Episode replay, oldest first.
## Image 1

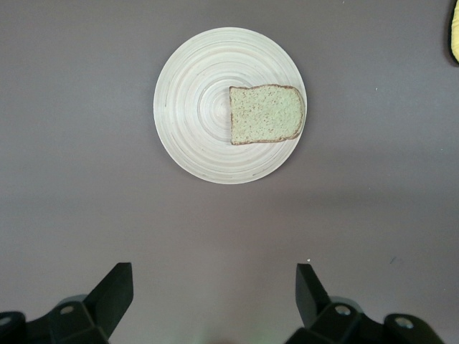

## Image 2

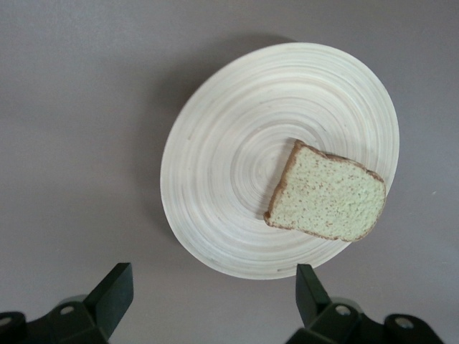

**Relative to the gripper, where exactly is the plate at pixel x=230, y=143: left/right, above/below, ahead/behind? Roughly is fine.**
0 inches right, 3 inches up and 7 inches forward, relative to the hand.

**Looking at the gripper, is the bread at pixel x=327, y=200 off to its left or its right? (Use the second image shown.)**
It's right for the bread at pixel x=327, y=200.

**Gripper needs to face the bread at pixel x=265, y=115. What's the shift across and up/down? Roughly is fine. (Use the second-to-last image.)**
Just 3 inches right and 6 inches up.

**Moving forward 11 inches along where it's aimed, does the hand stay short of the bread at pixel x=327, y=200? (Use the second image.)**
No.

